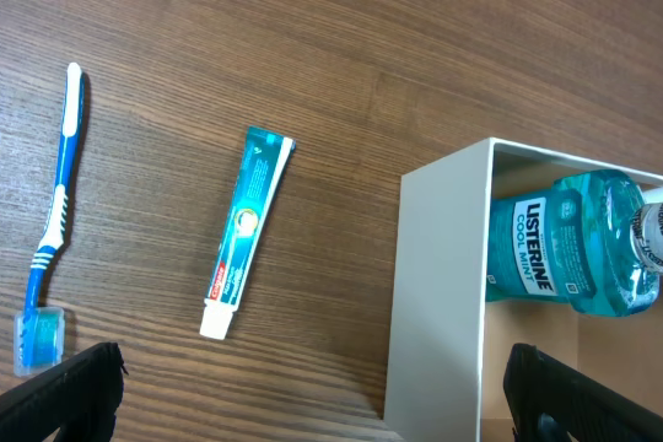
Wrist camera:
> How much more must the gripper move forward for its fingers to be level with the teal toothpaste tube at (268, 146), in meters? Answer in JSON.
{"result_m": 0.201}
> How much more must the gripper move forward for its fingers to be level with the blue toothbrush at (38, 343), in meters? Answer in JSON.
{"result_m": 0.097}
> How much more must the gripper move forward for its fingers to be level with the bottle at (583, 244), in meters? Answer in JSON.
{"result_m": 0.103}
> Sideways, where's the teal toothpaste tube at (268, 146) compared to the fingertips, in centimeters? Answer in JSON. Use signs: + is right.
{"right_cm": -3.3}
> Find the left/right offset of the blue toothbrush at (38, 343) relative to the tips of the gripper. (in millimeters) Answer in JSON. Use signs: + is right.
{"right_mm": -155}
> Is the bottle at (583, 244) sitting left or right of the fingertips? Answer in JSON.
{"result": "right"}
